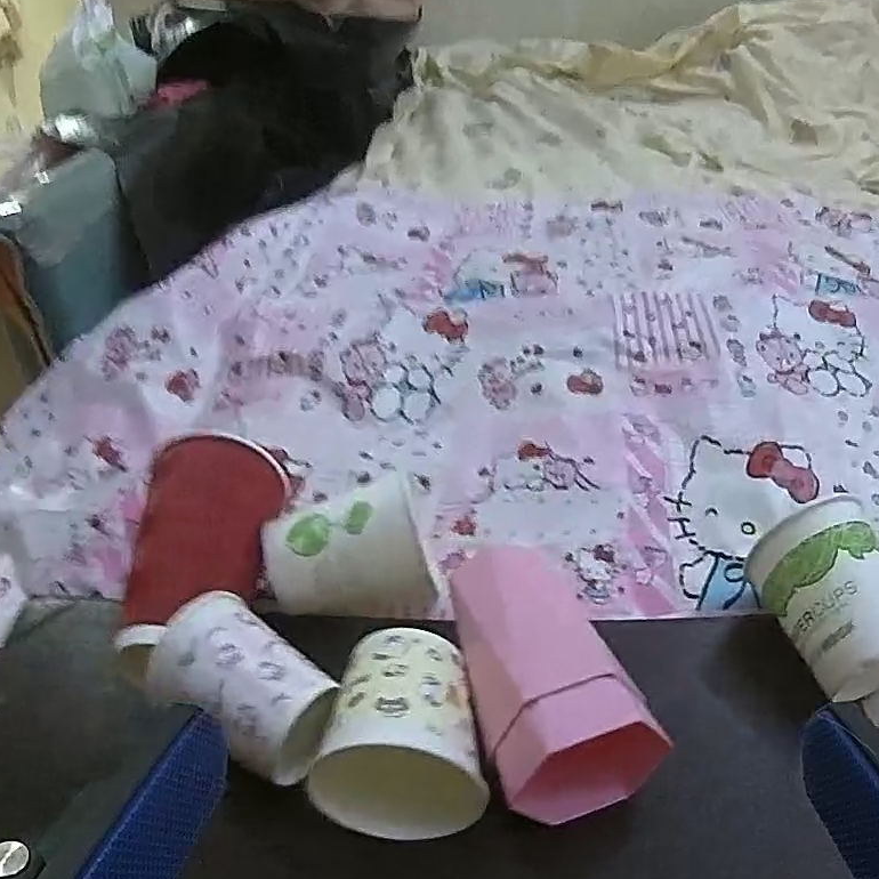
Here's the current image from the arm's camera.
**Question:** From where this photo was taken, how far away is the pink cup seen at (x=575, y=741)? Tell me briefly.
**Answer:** Close to 243 mm.

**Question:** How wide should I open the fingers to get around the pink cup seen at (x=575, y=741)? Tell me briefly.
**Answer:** About 60 mm, judging by the image.

